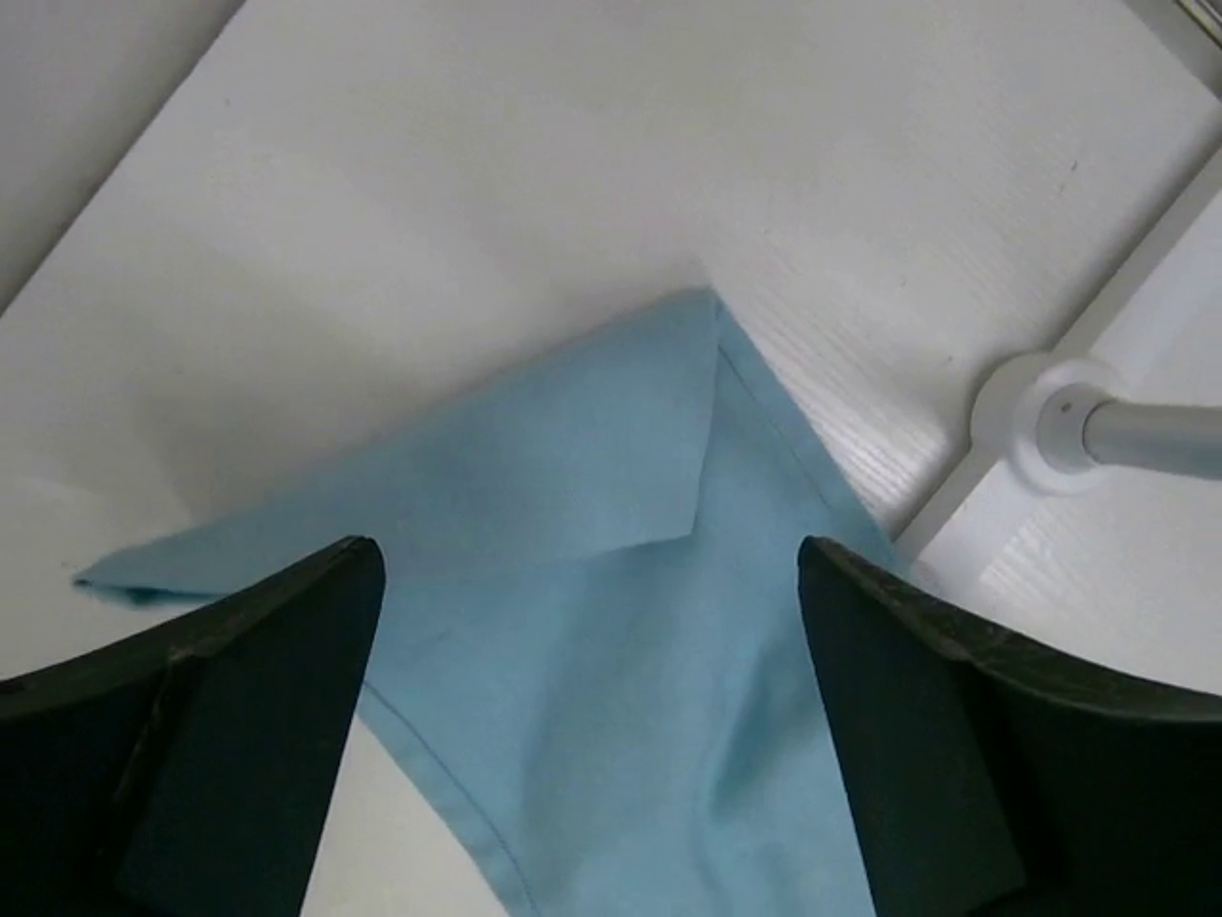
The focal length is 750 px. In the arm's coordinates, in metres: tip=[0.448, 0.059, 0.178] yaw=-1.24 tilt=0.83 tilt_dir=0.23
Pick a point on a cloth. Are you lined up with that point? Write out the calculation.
Cloth: pixel (592, 688)
Where the gripper would land if lowered vertically: (562, 484)
Gap right in the picture ≈ 0.012 m
Gap up in the picture ≈ -0.086 m
Picture right, in the arm's axes = (cos(yaw), sin(yaw)) = (cos(-1.24), sin(-1.24)) = (0.325, -0.946)
Picture up, in the arm's axes = (-sin(yaw), cos(yaw)) = (0.946, 0.325)
Move = gap right · picture right + gap up · picture up = 0.012 · (0.325, -0.946) + (-0.086) · (0.946, 0.325) = (-0.077, -0.039) m
Goal = tip + move = (0.448, 0.059) + (-0.077, -0.039) = (0.371, 0.020) m
Length of the move = √((-0.077)² + (-0.039)²) = 0.086 m
Lined up (within 0.02 m)? 0.086 ≥ 0.02, so no
